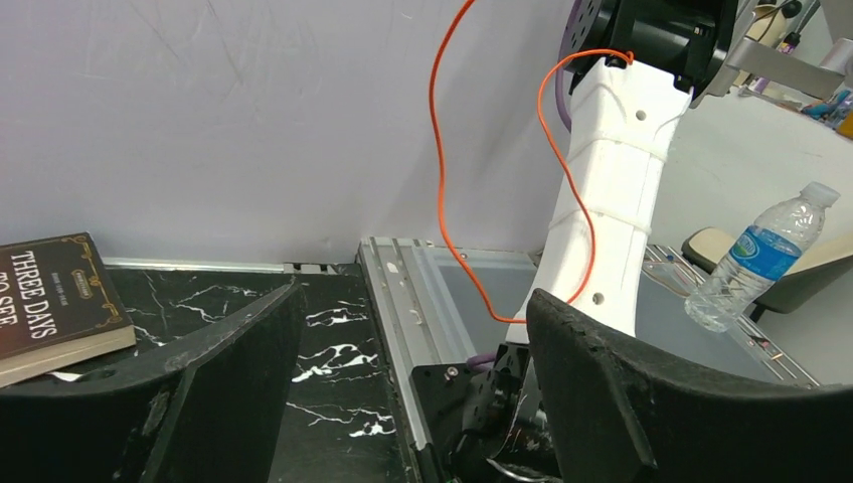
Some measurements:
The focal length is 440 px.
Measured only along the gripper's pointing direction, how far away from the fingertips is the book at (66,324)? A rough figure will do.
8 cm
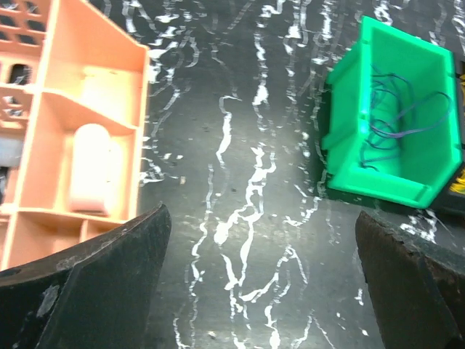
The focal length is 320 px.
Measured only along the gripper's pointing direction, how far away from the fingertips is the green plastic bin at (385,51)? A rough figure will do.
26 cm
